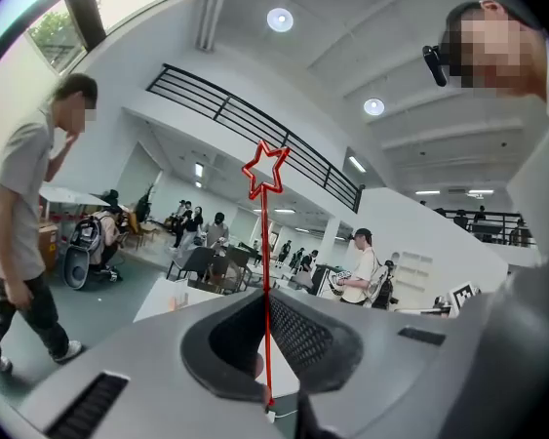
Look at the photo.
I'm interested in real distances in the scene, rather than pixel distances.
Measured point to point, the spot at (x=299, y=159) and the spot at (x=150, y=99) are 11.1 ft apart.
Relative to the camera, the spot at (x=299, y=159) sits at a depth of 11.3 ft.
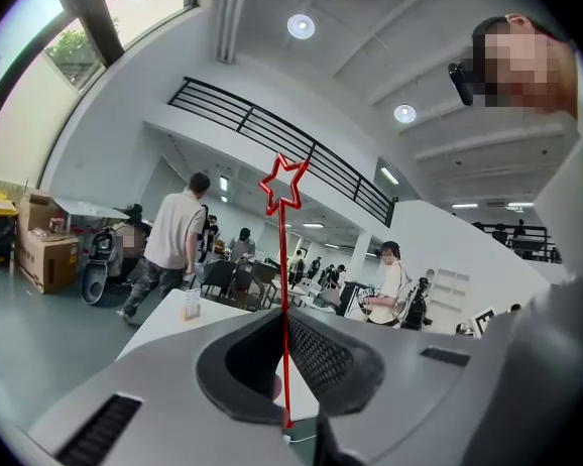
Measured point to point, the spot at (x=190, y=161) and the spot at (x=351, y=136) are 15.4 ft apart.
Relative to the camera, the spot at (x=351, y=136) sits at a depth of 12.0 ft.
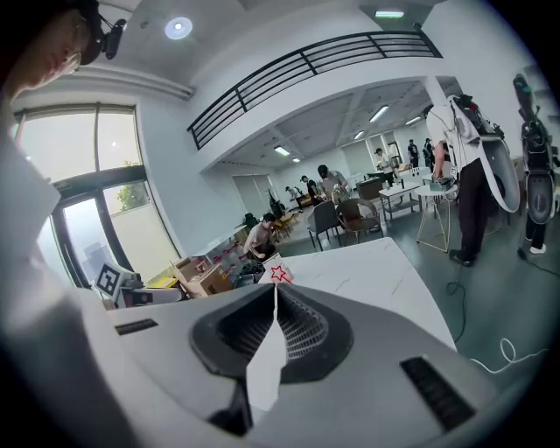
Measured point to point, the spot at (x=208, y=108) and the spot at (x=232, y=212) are 9.0 ft apart.
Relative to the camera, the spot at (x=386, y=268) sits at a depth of 1.4 ft.
